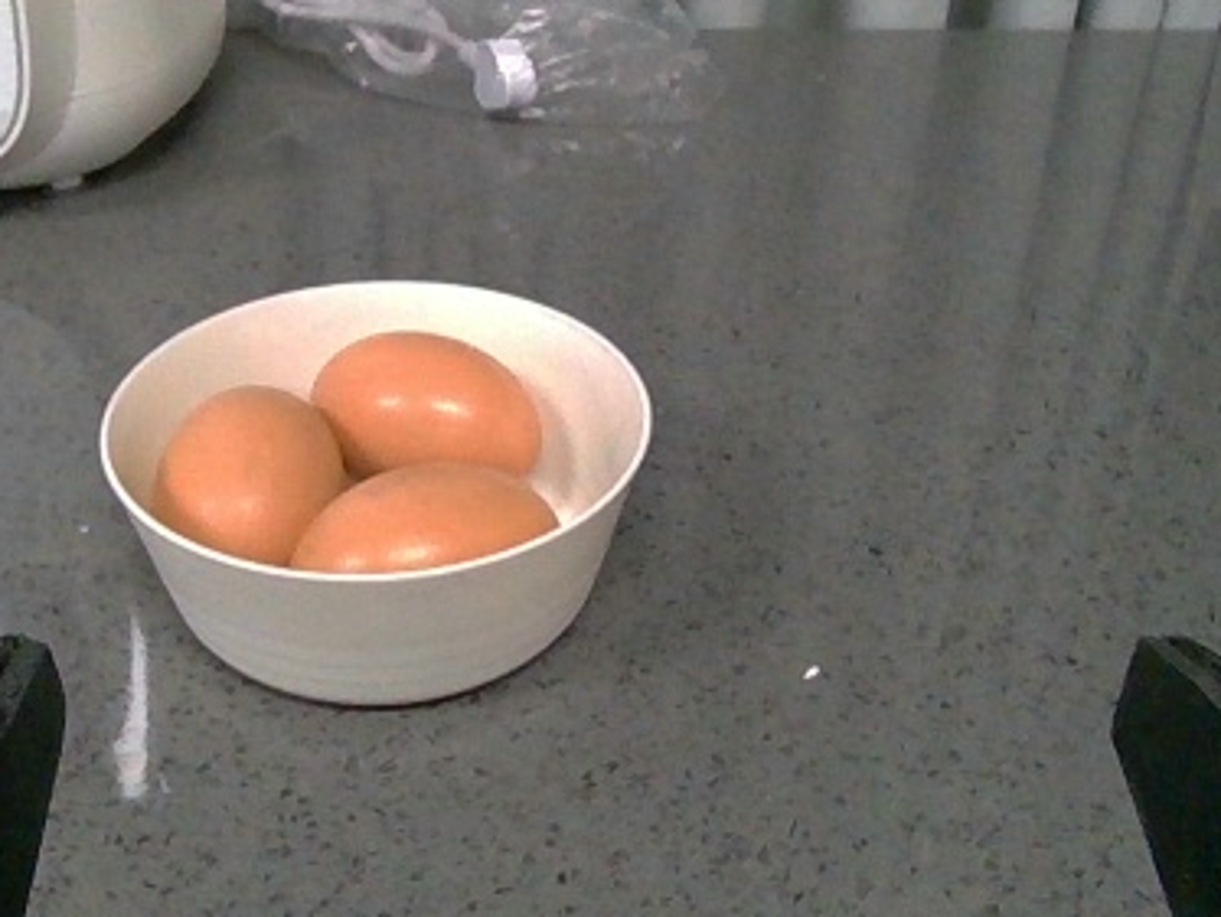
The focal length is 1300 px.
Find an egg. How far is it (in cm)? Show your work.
Location: (426, 513)
Edges: (311, 527), (548, 504)
Size in pixels = √((548 - 311)² + (527 - 504)²) = 238 px
Actual size ≈ 4.9 cm
Depth = focal length · actual size / size in pixels = 1300 · 4.9 / 238 = 26.8 cm
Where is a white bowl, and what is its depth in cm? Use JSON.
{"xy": [386, 641], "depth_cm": 24.8}
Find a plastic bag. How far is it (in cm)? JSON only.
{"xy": [426, 21], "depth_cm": 63.3}
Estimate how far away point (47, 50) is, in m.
0.45
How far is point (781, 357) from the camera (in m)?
0.40
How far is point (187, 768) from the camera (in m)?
0.26
